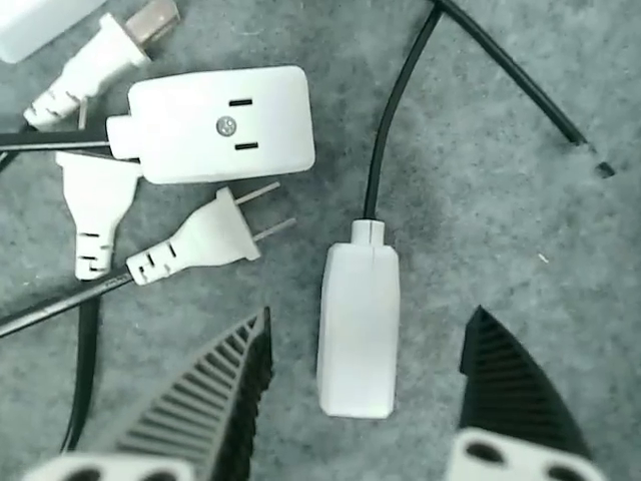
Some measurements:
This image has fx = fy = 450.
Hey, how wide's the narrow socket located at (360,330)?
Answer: 2 centimeters
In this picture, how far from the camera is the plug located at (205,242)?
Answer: 14 centimeters
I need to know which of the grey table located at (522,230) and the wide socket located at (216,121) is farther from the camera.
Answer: the grey table
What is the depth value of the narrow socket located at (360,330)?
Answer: 13 centimeters
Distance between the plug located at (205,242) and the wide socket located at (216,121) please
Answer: 4 centimeters
